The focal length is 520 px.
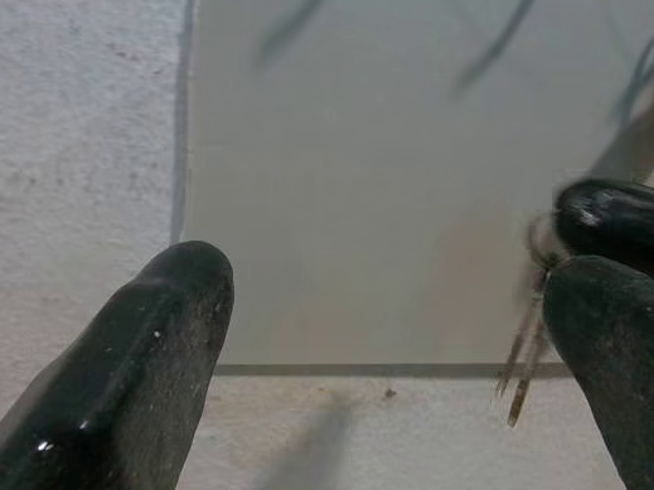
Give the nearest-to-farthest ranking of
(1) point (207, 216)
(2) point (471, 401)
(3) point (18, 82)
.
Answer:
(3) point (18, 82) < (1) point (207, 216) < (2) point (471, 401)

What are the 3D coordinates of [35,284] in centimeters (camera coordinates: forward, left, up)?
(17.4, 9.5, -1.3)

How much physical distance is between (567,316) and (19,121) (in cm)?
15.5

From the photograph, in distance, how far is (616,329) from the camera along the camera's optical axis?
77mm

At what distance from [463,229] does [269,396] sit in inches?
3.81

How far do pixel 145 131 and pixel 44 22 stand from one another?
0.126 ft

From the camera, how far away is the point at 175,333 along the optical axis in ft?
0.24

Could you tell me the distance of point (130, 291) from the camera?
7.5 centimetres

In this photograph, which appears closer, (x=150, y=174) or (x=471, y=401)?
(x=150, y=174)

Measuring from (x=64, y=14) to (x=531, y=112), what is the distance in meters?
0.15

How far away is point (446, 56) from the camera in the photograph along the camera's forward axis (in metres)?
0.16

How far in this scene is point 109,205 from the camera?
0.17 metres

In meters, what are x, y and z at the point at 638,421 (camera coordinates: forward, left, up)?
(0.073, -0.045, -0.026)

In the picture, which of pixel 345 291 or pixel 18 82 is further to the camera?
pixel 345 291

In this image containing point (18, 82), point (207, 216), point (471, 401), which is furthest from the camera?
point (471, 401)

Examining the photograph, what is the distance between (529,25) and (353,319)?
0.402 ft

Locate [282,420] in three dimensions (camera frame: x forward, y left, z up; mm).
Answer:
(206, 17, -69)

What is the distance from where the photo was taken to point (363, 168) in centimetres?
17.4

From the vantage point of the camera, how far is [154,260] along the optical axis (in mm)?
91

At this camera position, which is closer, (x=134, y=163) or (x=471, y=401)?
(x=134, y=163)

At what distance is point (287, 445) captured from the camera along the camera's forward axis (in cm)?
21.3

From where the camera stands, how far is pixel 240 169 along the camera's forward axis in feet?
0.56

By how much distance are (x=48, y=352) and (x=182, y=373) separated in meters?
0.13
